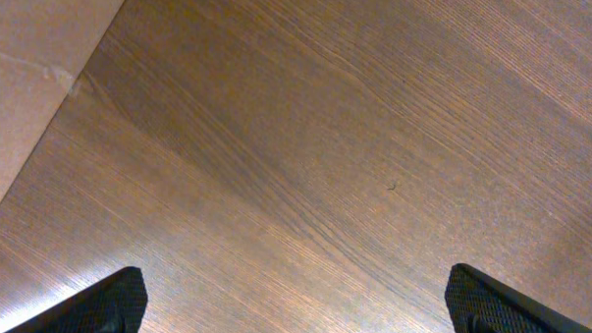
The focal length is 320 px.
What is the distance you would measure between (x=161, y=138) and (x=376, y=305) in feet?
0.990

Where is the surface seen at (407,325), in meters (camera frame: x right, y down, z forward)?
(0.124, 0.177, 0.349)

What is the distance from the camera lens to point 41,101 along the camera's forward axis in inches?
14.06

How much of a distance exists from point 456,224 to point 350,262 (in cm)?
12.2

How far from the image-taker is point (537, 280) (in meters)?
0.342

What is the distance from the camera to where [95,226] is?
14.14 inches

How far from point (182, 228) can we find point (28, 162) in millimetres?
190

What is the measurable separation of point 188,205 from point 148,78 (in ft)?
0.482

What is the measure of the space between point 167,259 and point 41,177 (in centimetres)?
17.1

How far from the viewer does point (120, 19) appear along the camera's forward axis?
35.1 cm

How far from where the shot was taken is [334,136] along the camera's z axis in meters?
0.346

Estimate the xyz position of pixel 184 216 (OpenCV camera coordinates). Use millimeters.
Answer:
(-124, 56, 355)

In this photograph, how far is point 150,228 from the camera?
35.6 cm

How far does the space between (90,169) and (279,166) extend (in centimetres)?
21.2

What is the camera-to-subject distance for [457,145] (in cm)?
34.1

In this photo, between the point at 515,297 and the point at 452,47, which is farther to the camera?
the point at 452,47

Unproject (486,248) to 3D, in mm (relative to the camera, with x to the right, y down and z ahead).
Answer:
(208, 89, 343)

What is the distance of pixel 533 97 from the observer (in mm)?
336

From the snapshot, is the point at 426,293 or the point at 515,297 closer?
the point at 515,297

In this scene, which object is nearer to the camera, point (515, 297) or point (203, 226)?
point (515, 297)

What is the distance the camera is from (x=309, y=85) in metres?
0.345
